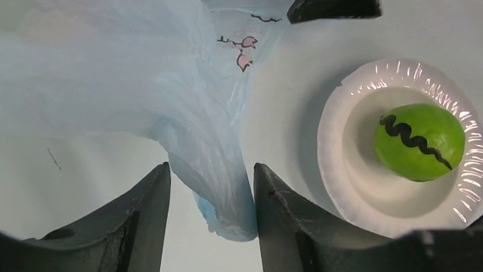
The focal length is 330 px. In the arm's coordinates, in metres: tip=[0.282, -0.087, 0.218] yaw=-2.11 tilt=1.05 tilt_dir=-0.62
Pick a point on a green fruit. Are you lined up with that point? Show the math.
Green fruit: at (419, 139)
Spot straight below the gripper: (212, 167)
Gap right in the image ≈ 0.213 m
Gap up in the image ≈ 0.030 m
Image right, in the arm's axes = (cos(yaw), sin(yaw)) = (cos(-2.11), sin(-2.11)) = (-0.513, -0.858)
Image up, in the arm's axes = (-sin(yaw), cos(yaw)) = (0.858, -0.513)
Move = gap right × image right + gap up × image up = 0.213 × (-0.513, -0.858) + 0.030 × (0.858, -0.513) = (-0.084, -0.198) m
Goal = tip + move = (0.282, -0.087) + (-0.084, -0.198) = (0.198, -0.285) m
Length of the move = √((-0.084)² + (-0.198)²) = 0.215 m
Lined up (within 0.02 m)? 0.215 ≥ 0.02, so no
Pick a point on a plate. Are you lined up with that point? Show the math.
Plate: at (387, 204)
Spot straight below the gripper: (212, 167)
Gap right in the image ≈ 0.220 m
Gap up in the image ≈ -0.034 m
Image right, in the arm's axes = (cos(yaw), sin(yaw)) = (cos(-2.11), sin(-2.11)) = (-0.513, -0.858)
Image up, in the arm's axes = (-sin(yaw), cos(yaw)) = (0.858, -0.513)
Move = gap right × image right + gap up × image up = 0.220 × (-0.513, -0.858) + (-0.034) × (0.858, -0.513) = (-0.142, -0.171) m
Goal = tip + move = (0.282, -0.087) + (-0.142, -0.171) = (0.140, -0.258) m
Length of the move = √((-0.142)² + (-0.171)²) = 0.222 m
Lined up (within 0.02 m)? 0.222 ≥ 0.02, so no
